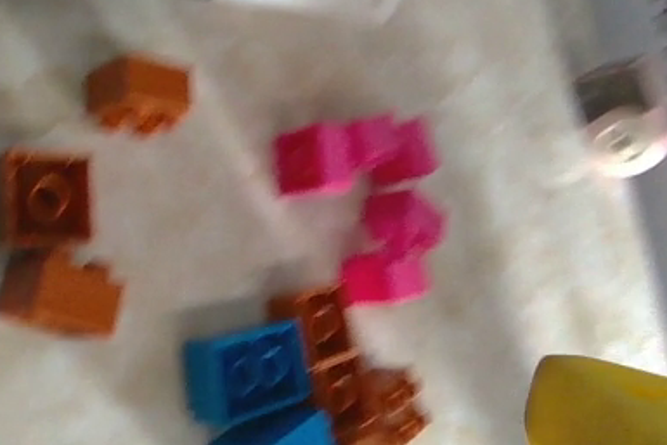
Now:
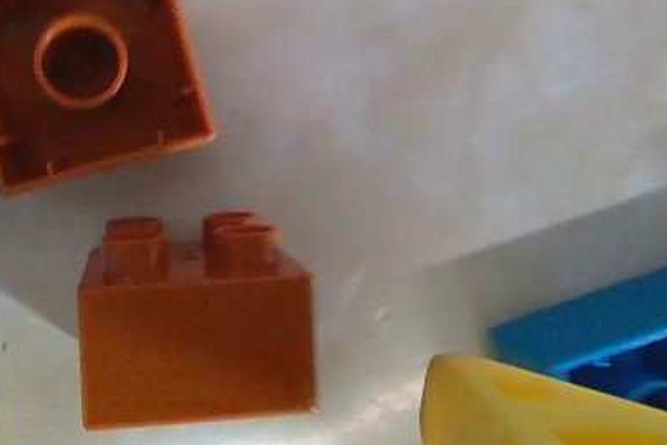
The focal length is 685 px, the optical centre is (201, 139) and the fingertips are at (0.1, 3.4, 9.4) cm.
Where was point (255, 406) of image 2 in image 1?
[91, 329]
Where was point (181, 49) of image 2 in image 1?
[90, 201]
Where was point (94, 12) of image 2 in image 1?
[53, 182]
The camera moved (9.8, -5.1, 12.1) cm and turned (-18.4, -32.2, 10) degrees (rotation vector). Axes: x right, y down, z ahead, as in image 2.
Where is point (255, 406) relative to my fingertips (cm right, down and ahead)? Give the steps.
Same point in image 1: (91, 329)
Lens distortion: small
With the camera's turn undone = (91, 329) rotated by (18.4, 32.2, -10) degrees = (509, 86)
Disparity in y = 86 - 406 = -320 px
Pixels from centre = 86 - 139 = -53 px
Depth = (focal length * move down - pixels from centre * move ahead) / disparity = (685 * (-5.1) - (-53) * 12.1) / (-320) = (-3493.5 - (-641.3)) / (-320) = -2852.2 / (-320) = 8.9 cm
Right of the camera = (x - centre x) * depth / focal length = (255 - 201) * 8.9 / 685 = 0.7 cm
Down from the camera = (y - centre y) * depth / focal length = (406 - 139) * 8.9 / 685 = 3.5 cm
Offset = (right, down, depth) - fingertips = (0.7, 3.5, 8.9) - (0.1, 3.4, 9.4) = (0.6, 0.1, -0.5) cm
Between the fingers? yes
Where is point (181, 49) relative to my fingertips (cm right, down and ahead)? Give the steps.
Same point in image 1: (90, 201)
Lens distortion: small
With the camera's turn undone = (90, 201) rotated by (18.4, 32.2, -10) degrees = (488, -48)
Disparity in x = 488 - 181 = 307 px
Pixels from centre = 488 - 201 = 287 px
Depth = (focal length * move right - pixels from centre * move ahead) / disparity = (685 * 9.8 - 287 * 12.1) / 307 = (6713 - 3472.7) / 307 = 3240.3 / 307 = 10.6 cm
Right of the camera = (x - centre x) * depth / focal length = (181 - 201) * 10.6 / 685 = -0.3 cm
Down from the camera = (y - centre y) * depth / focal length = (49 - 139) * 10.6 / 685 = -1.4 cm
Offset = (right, down, depth) - fingertips = (-0.3, -1.4, 10.6) - (0.1, 3.4, 9.4) = (-0.4, -4.8, 1.2) cm
Between the fingers? no
